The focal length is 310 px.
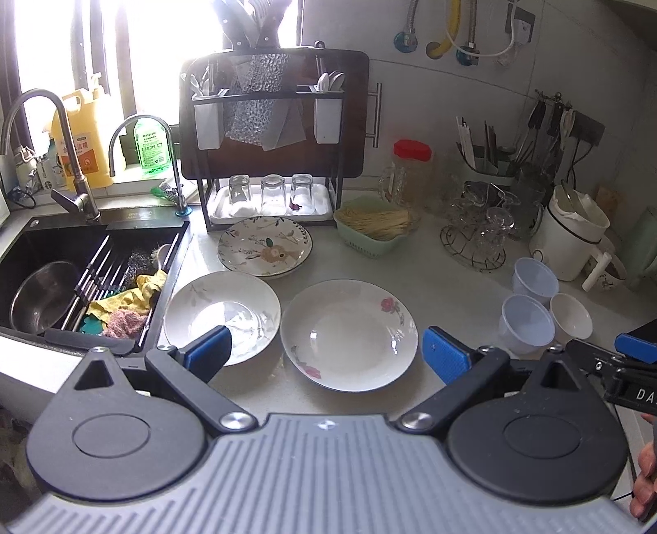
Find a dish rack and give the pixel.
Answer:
[267, 164]

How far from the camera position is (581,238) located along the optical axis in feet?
1.686

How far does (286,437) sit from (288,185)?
25.86 inches

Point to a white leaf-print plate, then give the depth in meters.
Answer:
(224,314), 0.485 meters

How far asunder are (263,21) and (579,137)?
3.205 feet

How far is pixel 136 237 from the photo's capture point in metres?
0.658

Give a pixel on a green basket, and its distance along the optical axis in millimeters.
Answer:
(372,230), 595 millimeters

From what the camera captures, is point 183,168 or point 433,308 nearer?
point 433,308

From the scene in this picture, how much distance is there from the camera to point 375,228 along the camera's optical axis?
0.593m

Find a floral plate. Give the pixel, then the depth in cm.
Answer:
(265, 247), 60.9 cm

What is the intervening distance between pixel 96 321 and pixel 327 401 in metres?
0.518

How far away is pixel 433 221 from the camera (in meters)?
0.733

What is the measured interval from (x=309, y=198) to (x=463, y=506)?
674 millimetres

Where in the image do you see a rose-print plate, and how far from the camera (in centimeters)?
(349, 333), 47.3 centimeters

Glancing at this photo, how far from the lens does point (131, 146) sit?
0.753m

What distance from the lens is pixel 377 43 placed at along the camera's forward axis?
0.556m

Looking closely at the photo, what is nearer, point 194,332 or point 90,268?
point 194,332

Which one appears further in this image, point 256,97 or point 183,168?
point 183,168

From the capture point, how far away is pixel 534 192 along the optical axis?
61.7 cm

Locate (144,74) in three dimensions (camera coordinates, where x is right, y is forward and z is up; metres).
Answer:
(-0.511, 0.628, 0.513)

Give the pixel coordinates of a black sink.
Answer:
(51, 243)

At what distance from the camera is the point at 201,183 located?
1.856ft

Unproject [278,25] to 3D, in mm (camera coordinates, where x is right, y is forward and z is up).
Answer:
(-81, 395, 383)
